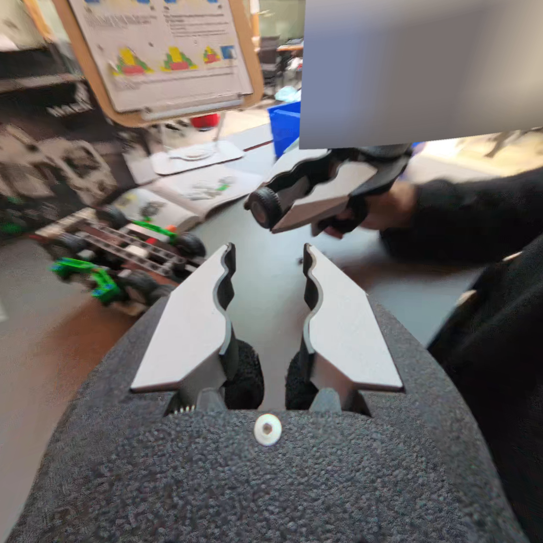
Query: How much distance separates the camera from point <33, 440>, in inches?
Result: ~7.1 inches
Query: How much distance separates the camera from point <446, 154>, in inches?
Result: ~97.4 inches
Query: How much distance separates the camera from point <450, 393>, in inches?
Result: ~2.4 inches
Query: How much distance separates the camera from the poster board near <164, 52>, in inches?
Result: ~17.4 inches
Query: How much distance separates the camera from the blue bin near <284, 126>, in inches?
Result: ~19.8 inches
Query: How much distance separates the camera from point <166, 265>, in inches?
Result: ~7.7 inches
